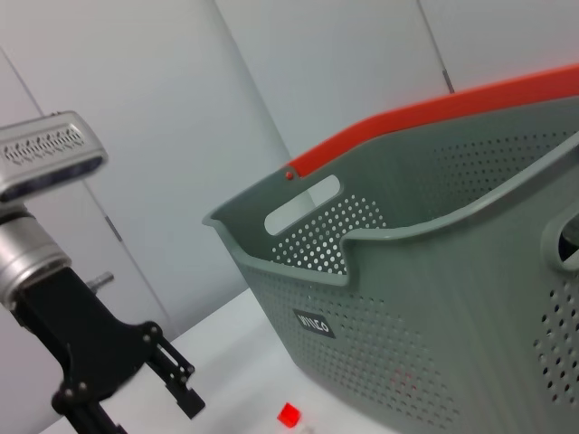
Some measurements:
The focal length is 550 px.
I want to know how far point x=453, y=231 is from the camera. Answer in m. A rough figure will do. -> 0.29 m
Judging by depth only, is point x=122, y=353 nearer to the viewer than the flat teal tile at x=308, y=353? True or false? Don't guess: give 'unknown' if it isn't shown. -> unknown
